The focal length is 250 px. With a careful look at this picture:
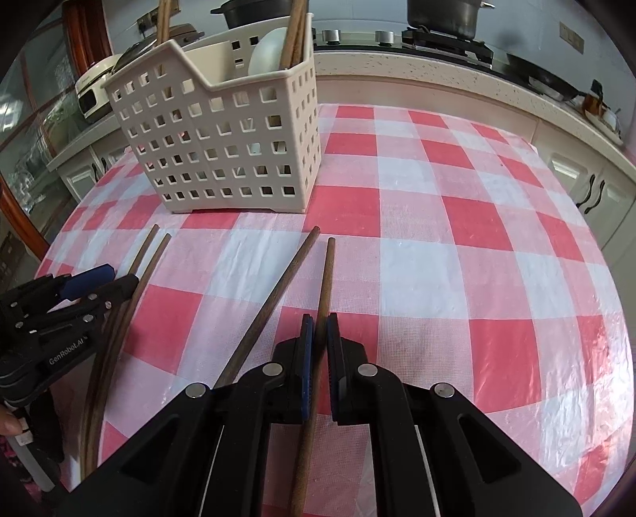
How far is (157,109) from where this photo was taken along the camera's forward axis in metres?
0.115

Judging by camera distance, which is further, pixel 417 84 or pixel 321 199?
pixel 417 84

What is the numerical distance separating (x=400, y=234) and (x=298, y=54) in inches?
5.79

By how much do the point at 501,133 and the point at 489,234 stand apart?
30.0 centimetres

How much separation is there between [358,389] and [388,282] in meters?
0.083

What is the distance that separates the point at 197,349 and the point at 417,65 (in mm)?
431

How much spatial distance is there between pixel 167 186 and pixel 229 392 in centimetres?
18.1

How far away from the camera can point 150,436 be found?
0.136ft

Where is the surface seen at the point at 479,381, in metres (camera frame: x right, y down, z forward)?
(0.088, 0.065, 0.102)

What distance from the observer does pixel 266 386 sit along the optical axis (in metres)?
0.071

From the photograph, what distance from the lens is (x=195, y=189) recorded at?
0.176m

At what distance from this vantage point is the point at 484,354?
0.363 ft

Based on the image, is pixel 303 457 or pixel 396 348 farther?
pixel 396 348

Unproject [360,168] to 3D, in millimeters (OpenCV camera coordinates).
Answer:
(39, -91, 220)

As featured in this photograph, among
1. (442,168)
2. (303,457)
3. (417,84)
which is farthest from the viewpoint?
(417,84)

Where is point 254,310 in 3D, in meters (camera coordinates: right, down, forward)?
(-0.039, 0.028, 0.141)

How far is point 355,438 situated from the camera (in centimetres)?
9.5

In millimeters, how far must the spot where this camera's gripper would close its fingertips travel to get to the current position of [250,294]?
51

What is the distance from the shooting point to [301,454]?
0.091 m

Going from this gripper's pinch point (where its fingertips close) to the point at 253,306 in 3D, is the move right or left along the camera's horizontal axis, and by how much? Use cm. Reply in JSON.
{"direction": "left", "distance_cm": 4.1}

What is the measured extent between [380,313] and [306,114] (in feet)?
0.452

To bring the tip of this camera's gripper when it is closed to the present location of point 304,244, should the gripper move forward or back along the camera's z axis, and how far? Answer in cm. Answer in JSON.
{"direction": "forward", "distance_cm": 3.7}

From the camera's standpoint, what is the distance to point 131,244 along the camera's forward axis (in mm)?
190

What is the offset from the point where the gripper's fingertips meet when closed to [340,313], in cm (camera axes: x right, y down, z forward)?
(1.1, -0.8, 0.7)

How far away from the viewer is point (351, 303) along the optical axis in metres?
0.140

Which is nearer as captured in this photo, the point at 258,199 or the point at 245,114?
the point at 245,114

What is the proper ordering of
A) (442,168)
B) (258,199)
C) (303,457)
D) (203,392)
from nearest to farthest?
(203,392) < (303,457) < (258,199) < (442,168)
